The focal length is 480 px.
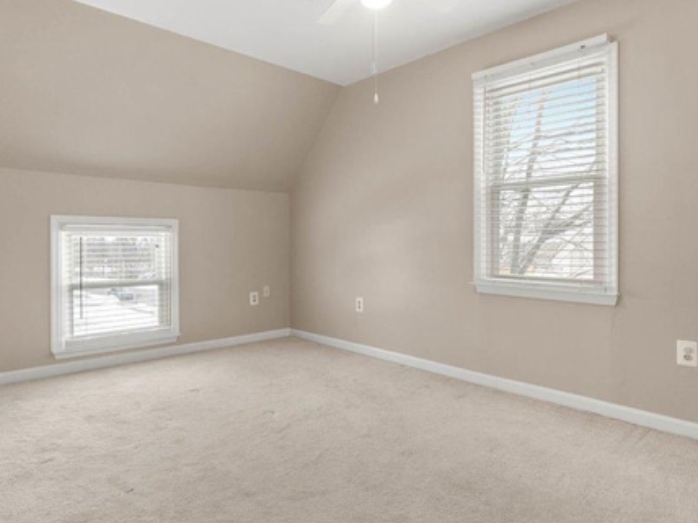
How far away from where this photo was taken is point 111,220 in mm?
4009

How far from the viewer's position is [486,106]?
3279mm

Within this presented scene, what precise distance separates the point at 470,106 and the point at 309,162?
6.42 ft

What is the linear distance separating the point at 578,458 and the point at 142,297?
11.8 ft

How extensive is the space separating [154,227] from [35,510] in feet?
9.00

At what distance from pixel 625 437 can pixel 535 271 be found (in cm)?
109

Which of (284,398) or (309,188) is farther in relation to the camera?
(309,188)

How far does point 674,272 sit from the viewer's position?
2463mm

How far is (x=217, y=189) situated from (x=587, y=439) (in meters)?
3.74

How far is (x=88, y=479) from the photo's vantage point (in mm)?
2109

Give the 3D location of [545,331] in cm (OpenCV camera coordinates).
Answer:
(127, 45, 301)

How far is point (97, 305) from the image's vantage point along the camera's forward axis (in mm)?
3975

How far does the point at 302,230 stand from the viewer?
16.5 ft

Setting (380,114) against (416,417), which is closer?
(416,417)

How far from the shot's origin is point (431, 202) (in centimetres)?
367

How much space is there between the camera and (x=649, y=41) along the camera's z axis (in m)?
2.53

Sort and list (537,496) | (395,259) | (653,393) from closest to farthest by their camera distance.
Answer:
(537,496)
(653,393)
(395,259)

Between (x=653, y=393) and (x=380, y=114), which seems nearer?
(x=653, y=393)

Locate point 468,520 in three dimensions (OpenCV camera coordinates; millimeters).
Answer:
(451, 969, 1760)

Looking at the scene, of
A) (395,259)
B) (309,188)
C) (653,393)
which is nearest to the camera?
(653,393)

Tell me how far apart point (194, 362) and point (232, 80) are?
234cm

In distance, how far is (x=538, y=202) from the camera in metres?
3.01

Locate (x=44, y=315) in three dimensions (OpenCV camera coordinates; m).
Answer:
(-2.30, 0.41, 3.71)
